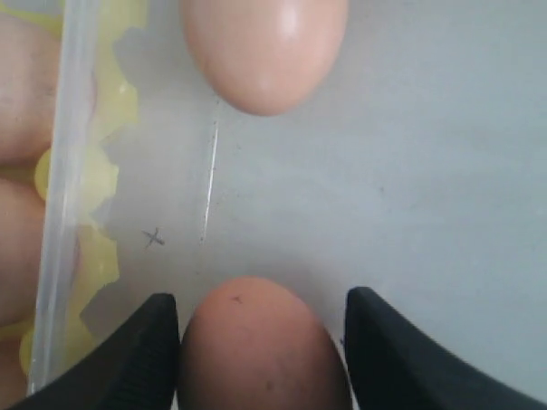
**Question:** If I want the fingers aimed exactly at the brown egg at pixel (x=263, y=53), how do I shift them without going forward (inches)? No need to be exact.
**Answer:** Right by 0 inches and up by 3 inches

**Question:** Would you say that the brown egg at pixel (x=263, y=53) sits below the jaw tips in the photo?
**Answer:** No

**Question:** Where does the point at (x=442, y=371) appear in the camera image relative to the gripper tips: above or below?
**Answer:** Below

